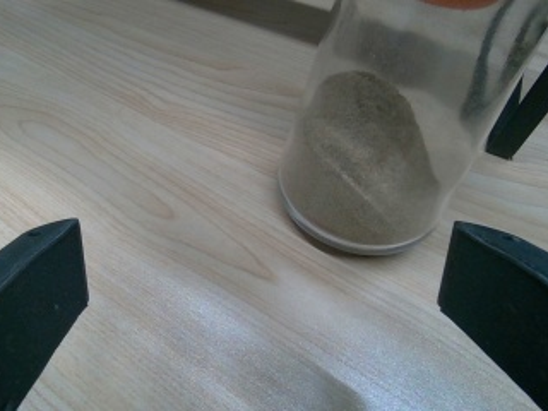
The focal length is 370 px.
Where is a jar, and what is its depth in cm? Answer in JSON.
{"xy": [422, 59], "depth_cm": 9.6}
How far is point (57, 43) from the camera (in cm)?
24.0
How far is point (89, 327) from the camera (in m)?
0.113
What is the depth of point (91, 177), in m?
0.158
